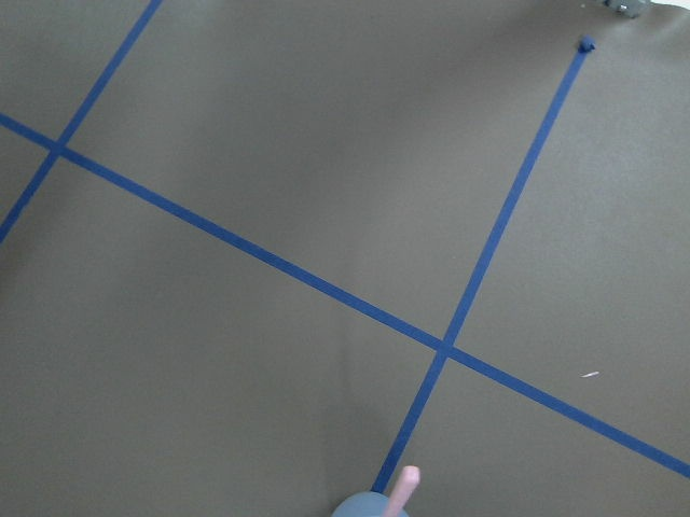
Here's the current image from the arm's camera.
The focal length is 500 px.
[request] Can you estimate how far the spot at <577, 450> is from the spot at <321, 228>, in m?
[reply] around 0.286 m
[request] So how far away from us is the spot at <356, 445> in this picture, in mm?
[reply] around 414 mm
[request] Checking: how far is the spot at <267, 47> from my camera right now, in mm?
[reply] around 485 mm
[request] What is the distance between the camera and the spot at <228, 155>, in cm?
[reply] around 46.3 cm
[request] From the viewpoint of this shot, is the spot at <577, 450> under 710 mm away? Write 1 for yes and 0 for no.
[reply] 1
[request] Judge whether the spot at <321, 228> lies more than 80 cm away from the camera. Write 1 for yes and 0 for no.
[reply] 0
